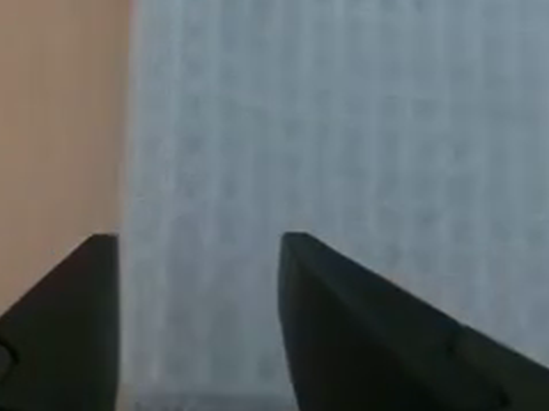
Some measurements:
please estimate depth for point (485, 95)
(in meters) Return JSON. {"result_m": 0.157}
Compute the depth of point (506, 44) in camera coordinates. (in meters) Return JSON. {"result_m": 0.159}
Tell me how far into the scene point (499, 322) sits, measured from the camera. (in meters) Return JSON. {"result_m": 0.151}
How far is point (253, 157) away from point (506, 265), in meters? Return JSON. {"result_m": 0.052}
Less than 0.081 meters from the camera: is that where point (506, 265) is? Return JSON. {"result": false}
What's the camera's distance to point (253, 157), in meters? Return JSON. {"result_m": 0.147}
